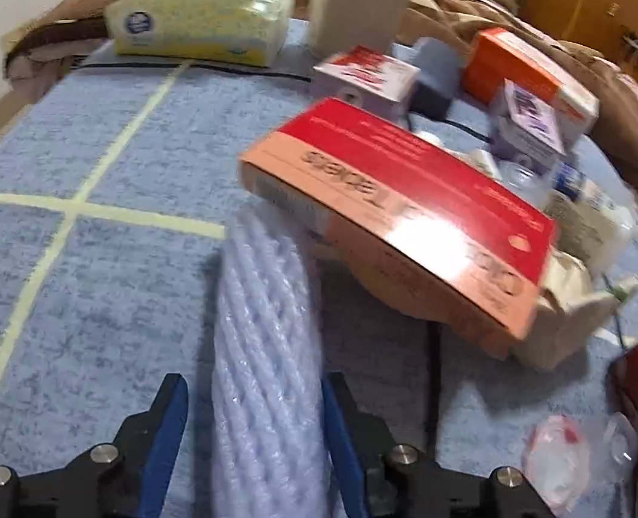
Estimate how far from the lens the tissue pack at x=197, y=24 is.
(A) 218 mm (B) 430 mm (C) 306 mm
(A) 218 mm
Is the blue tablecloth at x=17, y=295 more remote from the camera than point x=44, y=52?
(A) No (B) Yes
(A) No
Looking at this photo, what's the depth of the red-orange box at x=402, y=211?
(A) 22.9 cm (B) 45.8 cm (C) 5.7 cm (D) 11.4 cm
(D) 11.4 cm
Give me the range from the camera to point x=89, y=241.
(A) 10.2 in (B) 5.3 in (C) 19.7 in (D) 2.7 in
(B) 5.3 in
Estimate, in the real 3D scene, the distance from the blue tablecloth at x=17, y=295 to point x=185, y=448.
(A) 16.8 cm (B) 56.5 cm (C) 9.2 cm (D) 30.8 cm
(C) 9.2 cm
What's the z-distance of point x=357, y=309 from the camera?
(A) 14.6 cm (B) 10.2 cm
(A) 14.6 cm
